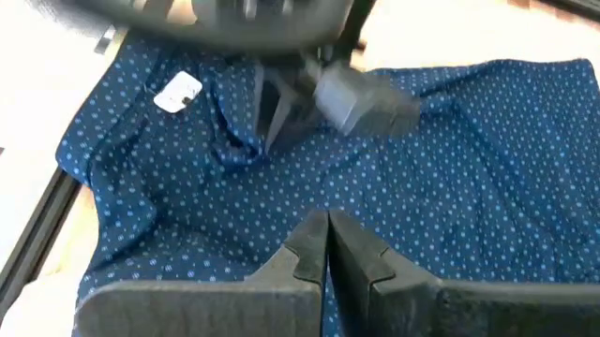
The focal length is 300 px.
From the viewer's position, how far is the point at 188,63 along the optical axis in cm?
36.5

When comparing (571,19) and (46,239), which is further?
(571,19)

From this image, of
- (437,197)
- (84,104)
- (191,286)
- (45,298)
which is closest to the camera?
(191,286)

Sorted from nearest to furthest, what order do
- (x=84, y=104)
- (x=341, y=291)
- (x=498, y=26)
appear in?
(x=341, y=291), (x=84, y=104), (x=498, y=26)

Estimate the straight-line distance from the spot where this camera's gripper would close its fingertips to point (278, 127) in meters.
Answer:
0.128

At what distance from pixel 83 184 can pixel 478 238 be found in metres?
0.456

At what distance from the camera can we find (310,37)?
0.566ft

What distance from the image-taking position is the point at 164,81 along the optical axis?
0.352m

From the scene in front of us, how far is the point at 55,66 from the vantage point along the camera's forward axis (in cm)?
34.0

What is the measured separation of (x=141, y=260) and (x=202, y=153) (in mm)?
123

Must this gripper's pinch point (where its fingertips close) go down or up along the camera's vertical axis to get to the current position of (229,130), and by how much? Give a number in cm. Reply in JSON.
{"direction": "up", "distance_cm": 6.5}

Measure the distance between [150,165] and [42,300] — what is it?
0.481 feet

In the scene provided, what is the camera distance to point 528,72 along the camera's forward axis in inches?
18.65

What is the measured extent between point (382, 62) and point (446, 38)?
127 mm

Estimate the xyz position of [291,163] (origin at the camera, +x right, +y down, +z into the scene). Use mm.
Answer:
(-13, -9, 357)

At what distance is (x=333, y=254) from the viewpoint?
91 millimetres

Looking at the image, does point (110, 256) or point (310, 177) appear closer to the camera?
point (110, 256)

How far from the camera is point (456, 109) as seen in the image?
16.83 inches

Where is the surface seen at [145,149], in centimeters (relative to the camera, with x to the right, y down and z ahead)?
(-16.7, -2.3, 32.3)

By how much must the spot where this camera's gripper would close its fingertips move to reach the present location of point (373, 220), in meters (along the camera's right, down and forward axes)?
(0.074, 0.039, 0.248)

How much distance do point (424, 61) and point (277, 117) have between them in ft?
1.069

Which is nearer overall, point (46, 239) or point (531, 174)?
point (46, 239)

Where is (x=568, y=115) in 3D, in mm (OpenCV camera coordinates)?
(413, -86, 466)

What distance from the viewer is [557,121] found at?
457 millimetres

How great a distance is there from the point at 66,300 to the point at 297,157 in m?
0.255

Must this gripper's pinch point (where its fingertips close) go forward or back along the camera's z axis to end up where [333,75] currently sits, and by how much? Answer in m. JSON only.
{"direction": "forward", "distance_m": 0.047}

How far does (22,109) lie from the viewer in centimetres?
32.6
